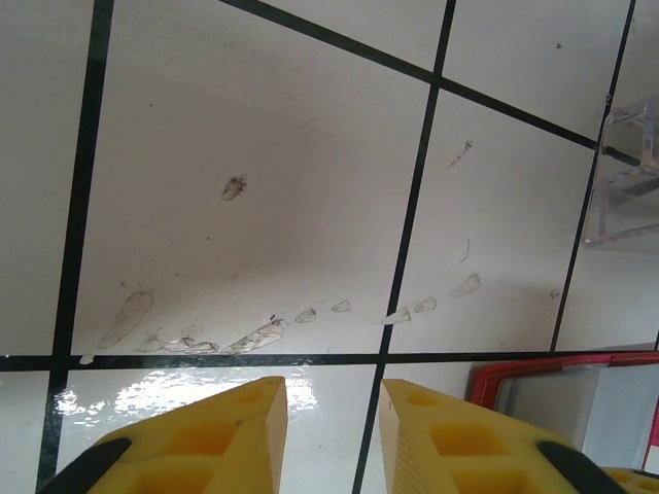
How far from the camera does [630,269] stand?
215 millimetres

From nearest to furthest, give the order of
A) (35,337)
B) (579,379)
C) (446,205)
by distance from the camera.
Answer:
1. (35,337)
2. (446,205)
3. (579,379)

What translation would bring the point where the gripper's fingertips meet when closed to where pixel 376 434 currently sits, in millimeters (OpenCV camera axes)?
(17, 36, 59)

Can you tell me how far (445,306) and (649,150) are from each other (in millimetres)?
112

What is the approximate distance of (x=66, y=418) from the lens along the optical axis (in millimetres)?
104

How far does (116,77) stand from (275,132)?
0.042 m

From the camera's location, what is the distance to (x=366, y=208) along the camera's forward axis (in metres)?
0.135

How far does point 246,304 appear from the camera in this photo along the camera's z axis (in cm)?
12.2

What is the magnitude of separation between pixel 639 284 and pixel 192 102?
0.244 m

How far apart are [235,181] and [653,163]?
174 millimetres

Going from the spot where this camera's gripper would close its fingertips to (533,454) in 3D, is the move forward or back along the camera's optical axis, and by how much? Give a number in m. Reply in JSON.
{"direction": "back", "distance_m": 0.034}

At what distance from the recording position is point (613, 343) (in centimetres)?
21.8

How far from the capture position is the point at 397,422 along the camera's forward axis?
70 mm

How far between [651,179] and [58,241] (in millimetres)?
226

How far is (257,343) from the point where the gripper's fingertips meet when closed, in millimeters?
39

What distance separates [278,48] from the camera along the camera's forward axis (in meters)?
0.114

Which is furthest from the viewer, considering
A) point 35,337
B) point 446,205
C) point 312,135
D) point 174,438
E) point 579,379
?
point 579,379

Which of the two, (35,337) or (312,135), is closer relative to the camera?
(35,337)

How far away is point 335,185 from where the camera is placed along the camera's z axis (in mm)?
129

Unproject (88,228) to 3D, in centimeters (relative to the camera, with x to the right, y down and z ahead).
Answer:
(-5.9, -0.5, 10.0)

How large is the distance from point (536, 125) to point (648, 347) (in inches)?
6.52

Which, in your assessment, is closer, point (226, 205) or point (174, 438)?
point (174, 438)

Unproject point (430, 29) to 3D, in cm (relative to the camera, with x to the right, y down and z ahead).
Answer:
(3.5, -7.4, 13.5)

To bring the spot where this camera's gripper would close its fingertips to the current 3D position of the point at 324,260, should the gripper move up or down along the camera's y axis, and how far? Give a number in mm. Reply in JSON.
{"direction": "up", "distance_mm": 31}

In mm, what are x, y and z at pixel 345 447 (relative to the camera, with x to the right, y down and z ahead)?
(6, 72, 147)

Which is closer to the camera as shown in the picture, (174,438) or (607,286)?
(174,438)

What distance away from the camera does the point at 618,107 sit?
0.187m
